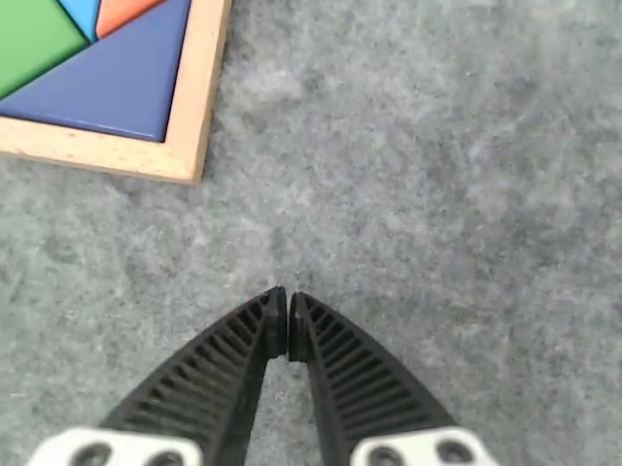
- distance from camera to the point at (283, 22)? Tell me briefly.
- Roughly 14.1 cm from the viewpoint.
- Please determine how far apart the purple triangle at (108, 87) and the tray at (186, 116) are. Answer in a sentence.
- It comes to 2.4 cm.
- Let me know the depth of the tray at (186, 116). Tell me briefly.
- Roughly 13.2 cm.
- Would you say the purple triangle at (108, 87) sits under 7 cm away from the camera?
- No.
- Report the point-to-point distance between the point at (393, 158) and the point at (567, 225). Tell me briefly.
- Straight line: 5.8 cm.
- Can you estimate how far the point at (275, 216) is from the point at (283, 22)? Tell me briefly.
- About 6.2 cm.
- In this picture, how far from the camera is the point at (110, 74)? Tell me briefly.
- 13.2 cm, roughly.
